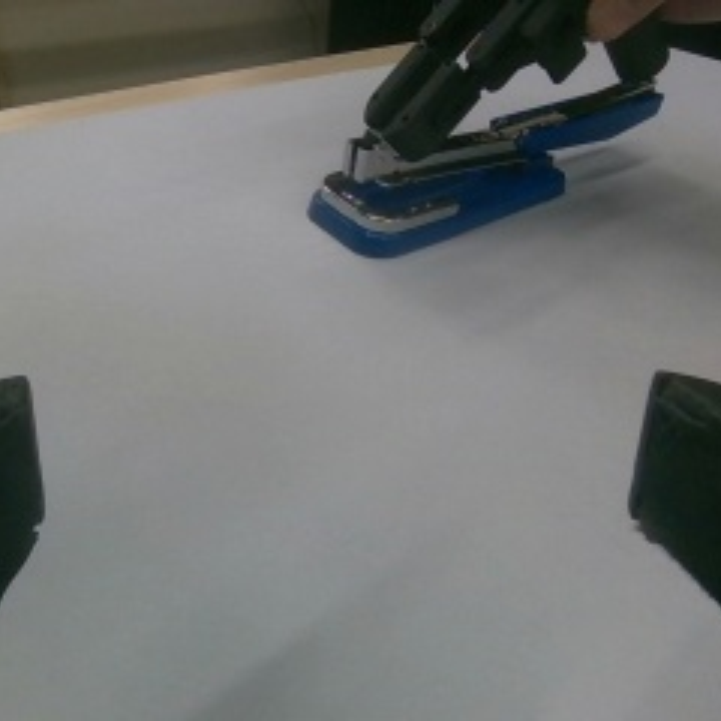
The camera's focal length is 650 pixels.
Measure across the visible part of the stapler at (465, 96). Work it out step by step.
Actual size ≈ 10.2 cm
Edges: (419, 41), (550, 198)
Size in the image = √((550 − 419)² + (198 − 41)²) = 204 px
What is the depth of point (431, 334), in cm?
24.6
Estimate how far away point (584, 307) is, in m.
0.262
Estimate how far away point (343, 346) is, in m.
0.239
